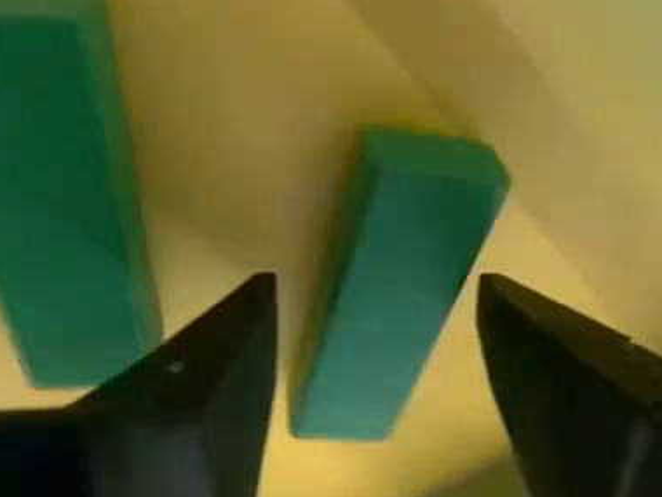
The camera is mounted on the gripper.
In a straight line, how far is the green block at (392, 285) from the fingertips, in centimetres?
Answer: roughly 0.2 centimetres
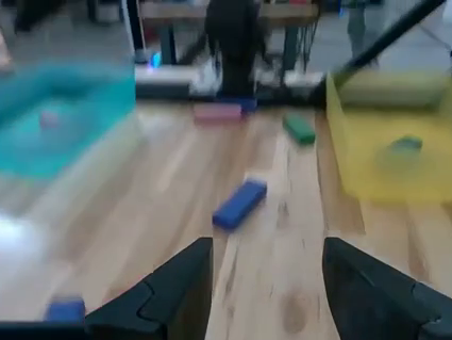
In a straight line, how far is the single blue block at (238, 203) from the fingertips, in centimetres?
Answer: roughly 24.5 centimetres
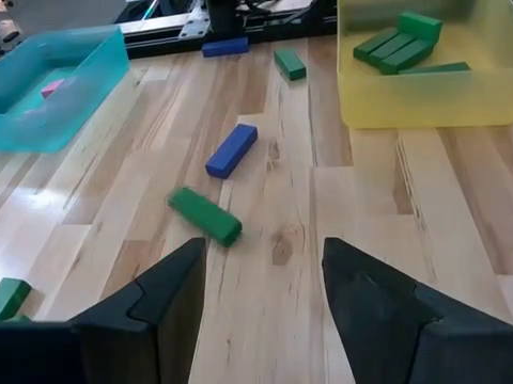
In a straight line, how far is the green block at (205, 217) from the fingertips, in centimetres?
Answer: roughly 21.2 centimetres
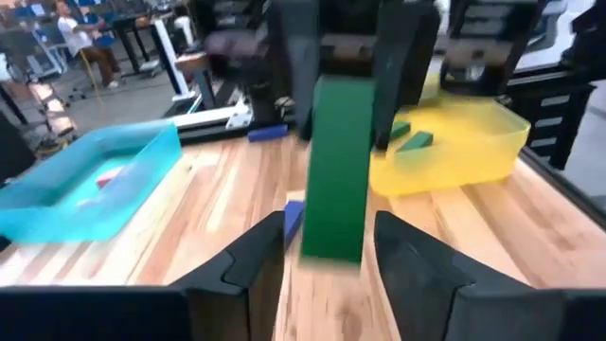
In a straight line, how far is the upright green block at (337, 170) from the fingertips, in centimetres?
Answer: roughly 2.0 centimetres
